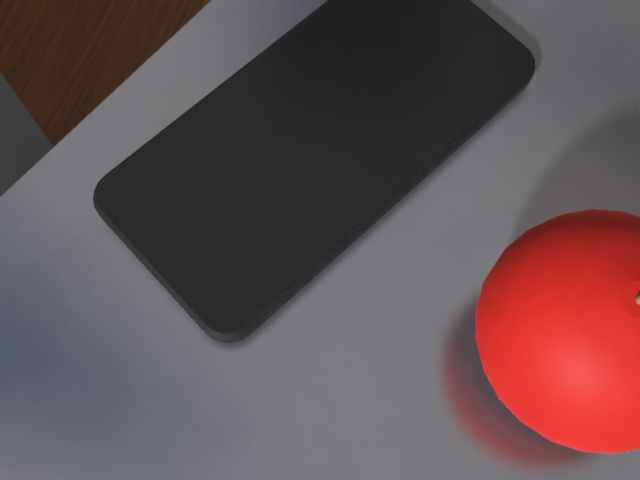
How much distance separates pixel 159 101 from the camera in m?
0.27

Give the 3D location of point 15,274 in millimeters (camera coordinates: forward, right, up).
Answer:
(249, -98, -11)

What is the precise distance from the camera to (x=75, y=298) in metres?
0.25

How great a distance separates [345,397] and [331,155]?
3.09 inches

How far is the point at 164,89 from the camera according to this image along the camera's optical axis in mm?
273

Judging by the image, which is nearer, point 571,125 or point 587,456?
point 587,456

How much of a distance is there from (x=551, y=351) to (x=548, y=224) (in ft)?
0.12

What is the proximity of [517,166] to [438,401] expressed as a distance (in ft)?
0.28

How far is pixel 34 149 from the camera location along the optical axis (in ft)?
1.34

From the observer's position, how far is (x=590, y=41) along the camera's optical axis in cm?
28.0

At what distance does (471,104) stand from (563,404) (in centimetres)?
11.3

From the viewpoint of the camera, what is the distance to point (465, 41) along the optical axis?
0.27 meters

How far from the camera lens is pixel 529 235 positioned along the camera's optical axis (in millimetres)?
208

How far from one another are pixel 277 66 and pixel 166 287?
0.09 meters

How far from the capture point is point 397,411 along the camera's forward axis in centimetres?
23.5

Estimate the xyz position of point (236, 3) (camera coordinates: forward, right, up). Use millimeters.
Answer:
(285, -31, 87)

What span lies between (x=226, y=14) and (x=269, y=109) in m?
0.05

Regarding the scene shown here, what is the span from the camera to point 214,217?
0.25m

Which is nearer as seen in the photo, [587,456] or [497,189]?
[587,456]

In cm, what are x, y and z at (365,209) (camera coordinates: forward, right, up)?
(24.9, 1.5, 1.0)
